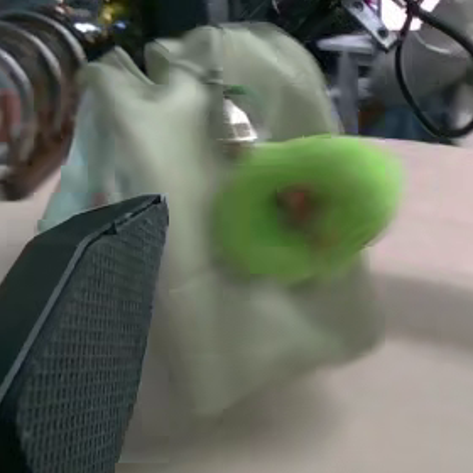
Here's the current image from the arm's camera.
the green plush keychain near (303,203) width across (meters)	0.08
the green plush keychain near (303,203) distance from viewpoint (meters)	0.28
